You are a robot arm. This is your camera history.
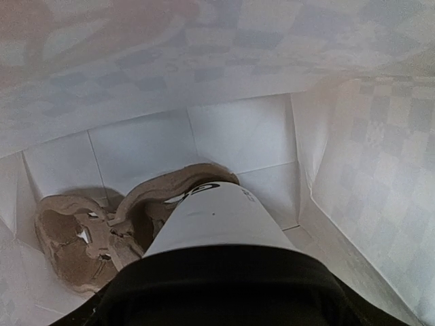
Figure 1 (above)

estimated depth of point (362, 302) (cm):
5.7
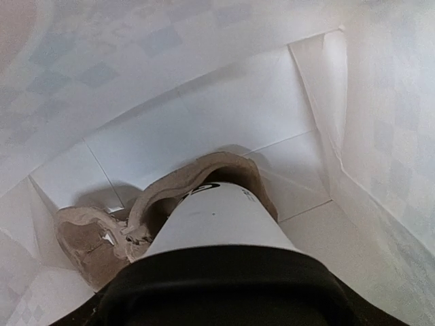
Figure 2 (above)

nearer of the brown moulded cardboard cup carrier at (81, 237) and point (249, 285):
point (249, 285)
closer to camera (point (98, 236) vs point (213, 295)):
point (213, 295)
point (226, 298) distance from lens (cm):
6.1
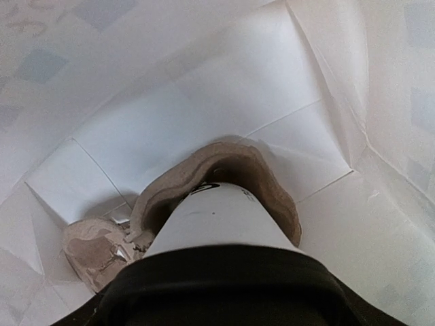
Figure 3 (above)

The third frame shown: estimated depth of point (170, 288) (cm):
5.7
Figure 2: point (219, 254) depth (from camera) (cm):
6.8
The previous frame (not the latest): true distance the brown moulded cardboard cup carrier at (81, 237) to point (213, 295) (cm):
27.7
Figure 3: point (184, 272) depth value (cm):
5.9
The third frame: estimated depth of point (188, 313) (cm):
5.5
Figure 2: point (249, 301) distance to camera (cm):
6.1
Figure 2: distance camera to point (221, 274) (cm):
6.2
